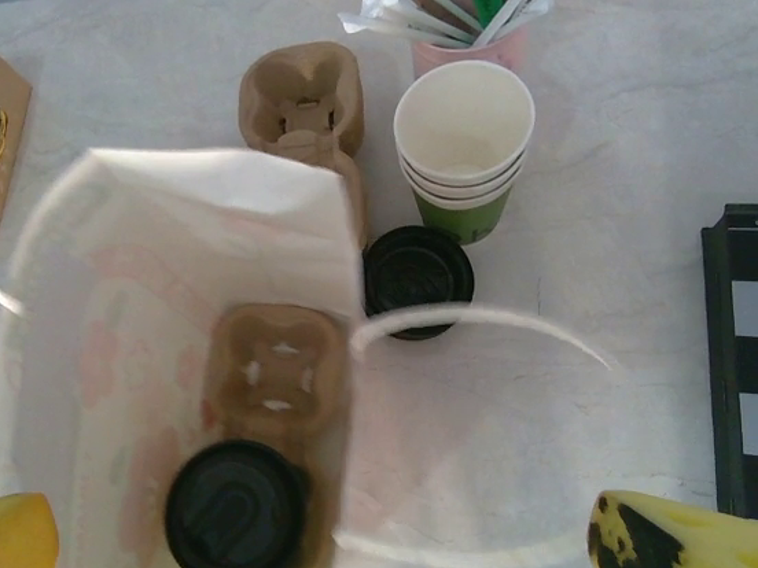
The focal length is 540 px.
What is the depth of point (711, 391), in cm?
38.8
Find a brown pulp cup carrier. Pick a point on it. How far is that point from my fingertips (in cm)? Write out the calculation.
Where the fingertips would meet: pixel (320, 520), depth ≈ 9.3 cm
Brown pulp cup carrier: pixel (301, 88), depth ≈ 49.5 cm
Ahead = object depth − fingertip depth = 49.5 − 9.3 = 40.2 cm
Right of the fingertips ≈ -1.1 cm
Down from the fingertips ≈ -24.6 cm
Distance = √(ahead² + right² + down²) = √(40.2² + (-1.1)² + (-24.6)²) = 47.1 cm
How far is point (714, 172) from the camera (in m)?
0.438
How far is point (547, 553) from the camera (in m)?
0.388
